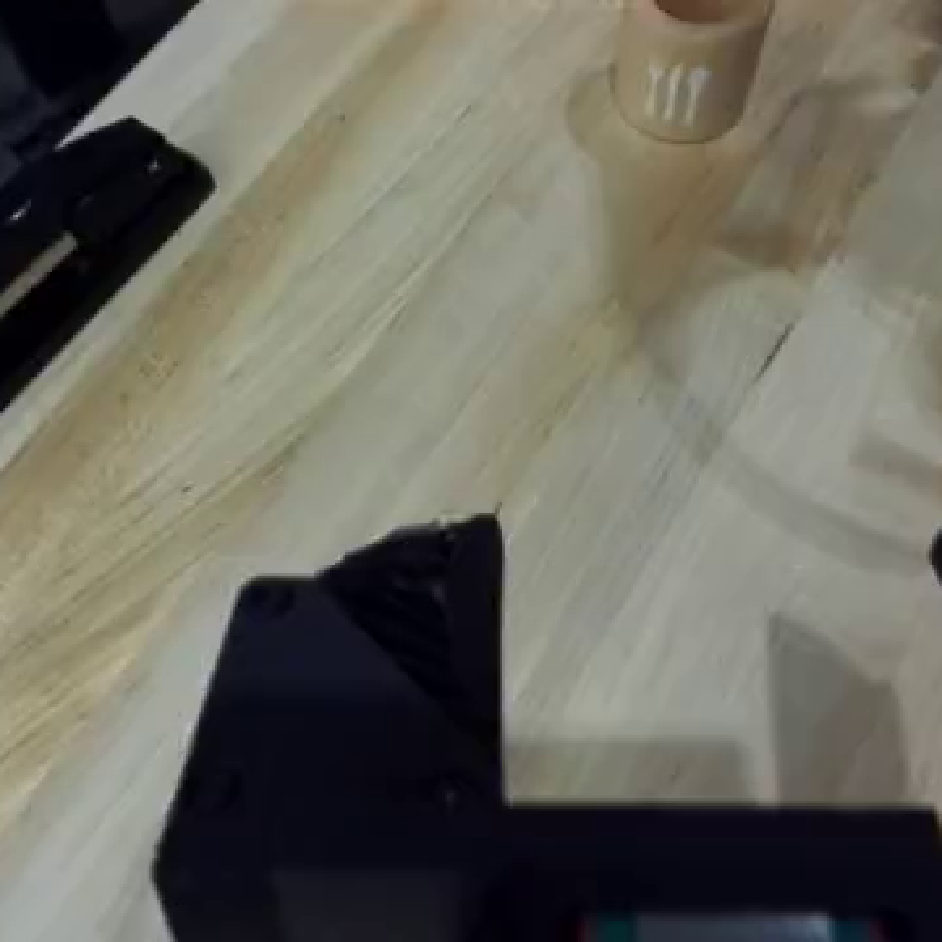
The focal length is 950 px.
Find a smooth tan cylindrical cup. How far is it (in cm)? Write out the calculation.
Pixel: (689, 40)
Opposite edges: (613, 70), (754, 70)
Size in the image = 754 − 613 = 141 px
True size ≈ 5.8 cm
Distance = focal length × true size ÷ size in the image = 950 × 5.8 ÷ 141 = 39.1 cm
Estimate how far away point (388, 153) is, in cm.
41.9
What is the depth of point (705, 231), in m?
0.401
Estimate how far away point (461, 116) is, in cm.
42.6
